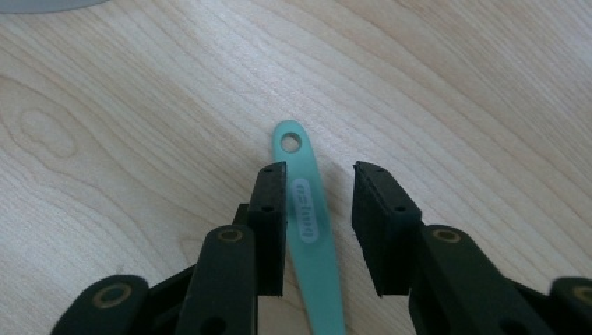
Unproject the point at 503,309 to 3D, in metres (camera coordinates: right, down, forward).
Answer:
(0.034, 0.024, 0.050)

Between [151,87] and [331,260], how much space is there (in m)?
0.098

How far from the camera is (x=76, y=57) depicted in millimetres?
116

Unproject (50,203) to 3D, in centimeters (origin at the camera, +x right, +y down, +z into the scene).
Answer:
(-9.5, 1.4, 11.6)

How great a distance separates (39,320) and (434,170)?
0.551 ft

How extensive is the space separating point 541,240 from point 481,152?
47mm

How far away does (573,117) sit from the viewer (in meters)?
0.130

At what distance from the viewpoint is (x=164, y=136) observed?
11.9cm

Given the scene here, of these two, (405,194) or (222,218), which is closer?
(405,194)

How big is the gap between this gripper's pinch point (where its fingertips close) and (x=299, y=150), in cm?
1.8

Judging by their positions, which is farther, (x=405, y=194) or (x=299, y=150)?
(x=299, y=150)

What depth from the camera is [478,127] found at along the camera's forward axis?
12.8 centimetres

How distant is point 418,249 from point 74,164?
125 millimetres

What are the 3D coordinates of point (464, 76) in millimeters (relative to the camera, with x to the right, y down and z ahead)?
(71, -38, 127)

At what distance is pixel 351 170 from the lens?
124mm

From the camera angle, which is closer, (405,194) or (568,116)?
(405,194)

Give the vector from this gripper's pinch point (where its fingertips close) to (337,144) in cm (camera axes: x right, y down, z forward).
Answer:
(0.8, -1.6, 1.2)

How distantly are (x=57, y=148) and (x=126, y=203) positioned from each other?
3.3cm

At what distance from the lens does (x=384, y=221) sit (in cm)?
7.4

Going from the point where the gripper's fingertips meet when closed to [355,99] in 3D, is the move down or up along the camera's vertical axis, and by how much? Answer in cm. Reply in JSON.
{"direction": "up", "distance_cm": 3.4}

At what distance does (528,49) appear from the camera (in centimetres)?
12.9

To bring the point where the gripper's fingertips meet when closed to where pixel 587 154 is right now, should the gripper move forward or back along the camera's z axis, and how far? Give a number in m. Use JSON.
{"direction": "forward", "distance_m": 0.018}

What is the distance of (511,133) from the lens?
0.129 metres

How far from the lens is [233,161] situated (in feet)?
0.398

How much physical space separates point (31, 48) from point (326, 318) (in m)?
0.155
